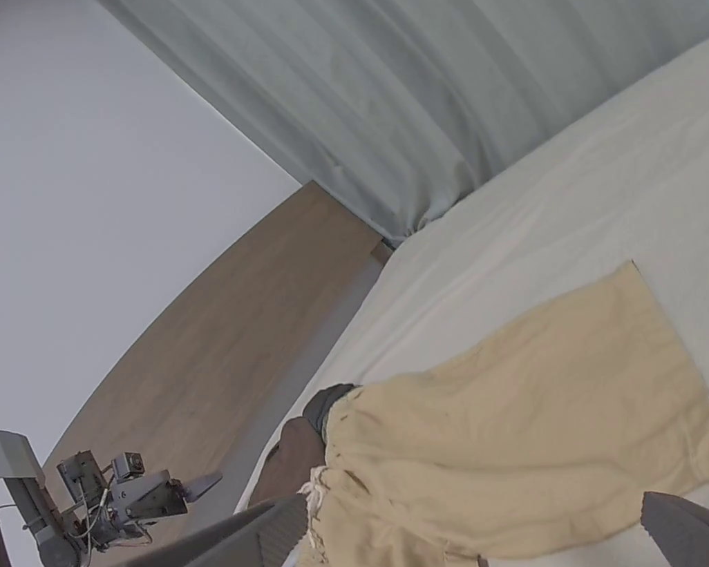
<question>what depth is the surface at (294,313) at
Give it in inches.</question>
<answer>49.5 inches</answer>
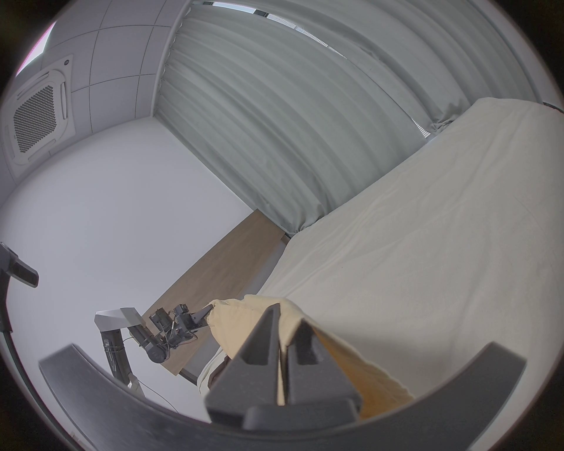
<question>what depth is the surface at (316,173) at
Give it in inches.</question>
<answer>44.7 inches</answer>
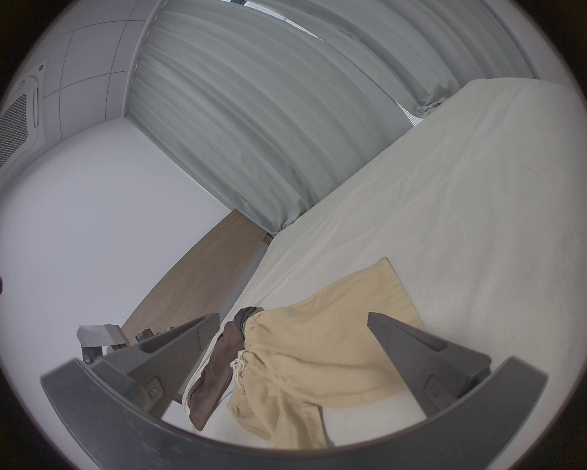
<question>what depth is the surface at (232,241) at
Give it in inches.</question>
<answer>50.1 inches</answer>
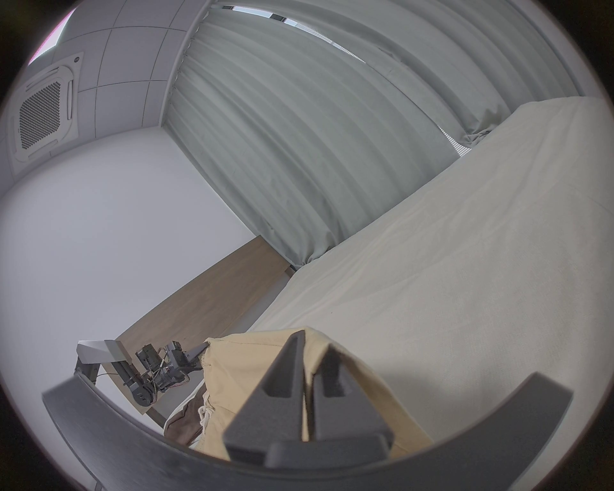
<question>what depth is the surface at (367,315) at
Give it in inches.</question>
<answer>12.6 inches</answer>
